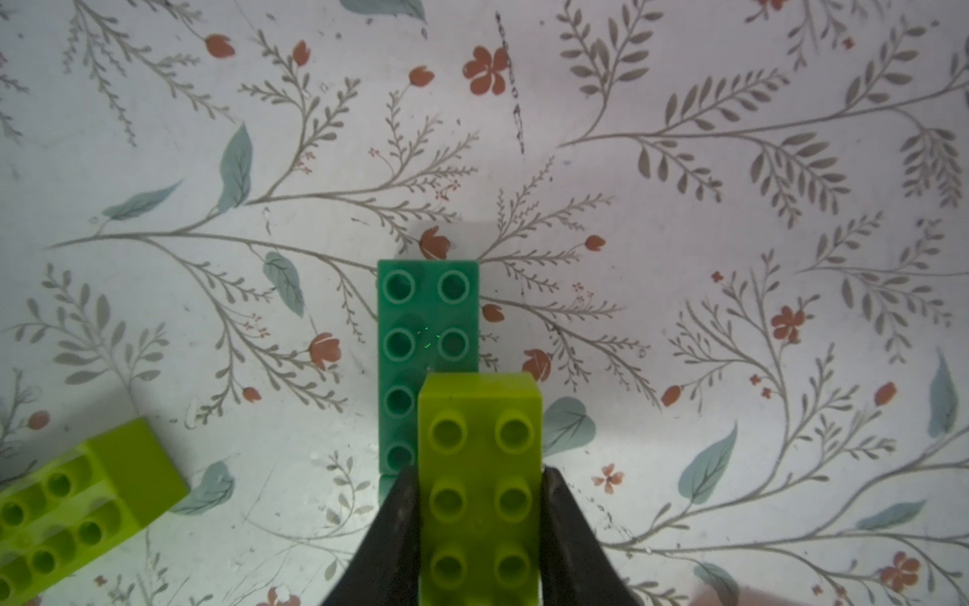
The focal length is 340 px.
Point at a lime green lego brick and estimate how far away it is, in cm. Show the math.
Location: (479, 413)
Edge pixels: (420, 489), (539, 489)
Size in pixels = 539 - 420 = 119 px
Physical size: about 2.9 cm
Depth = focal length * physical size / size in pixels = 340 * 2.9 / 119 = 8.3 cm
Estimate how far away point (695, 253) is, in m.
0.127
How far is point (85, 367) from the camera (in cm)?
12.1
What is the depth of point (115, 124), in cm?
11.8
